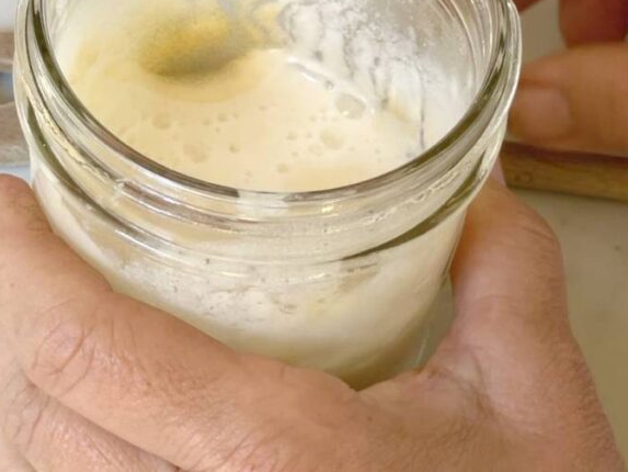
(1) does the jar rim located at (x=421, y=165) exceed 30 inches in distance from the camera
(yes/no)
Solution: no
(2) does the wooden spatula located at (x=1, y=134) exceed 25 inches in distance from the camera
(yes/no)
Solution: no
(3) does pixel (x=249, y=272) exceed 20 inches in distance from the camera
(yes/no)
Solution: no
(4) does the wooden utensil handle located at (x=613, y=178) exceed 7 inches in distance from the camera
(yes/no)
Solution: yes
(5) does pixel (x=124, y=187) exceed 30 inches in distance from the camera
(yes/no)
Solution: no
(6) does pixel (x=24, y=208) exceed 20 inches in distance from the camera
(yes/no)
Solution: no
